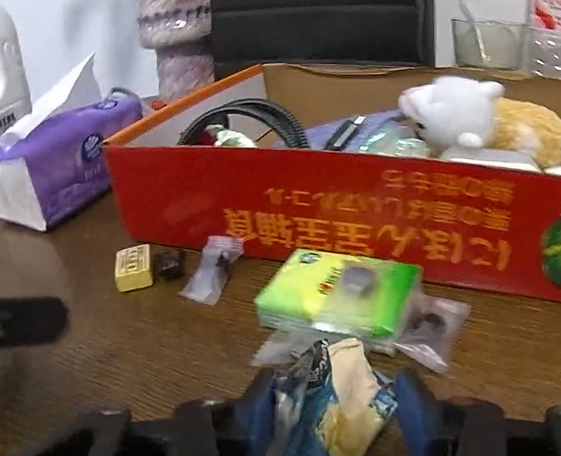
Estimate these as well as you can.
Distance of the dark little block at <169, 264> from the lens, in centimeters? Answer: 27.4 cm
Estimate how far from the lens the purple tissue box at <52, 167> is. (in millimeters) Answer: 344 mm
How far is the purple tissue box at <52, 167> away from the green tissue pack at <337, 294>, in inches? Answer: 10.4 in
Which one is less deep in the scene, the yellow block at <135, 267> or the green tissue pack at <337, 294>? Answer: The green tissue pack
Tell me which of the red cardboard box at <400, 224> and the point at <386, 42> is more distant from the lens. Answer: The point at <386, 42>
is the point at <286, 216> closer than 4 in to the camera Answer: No
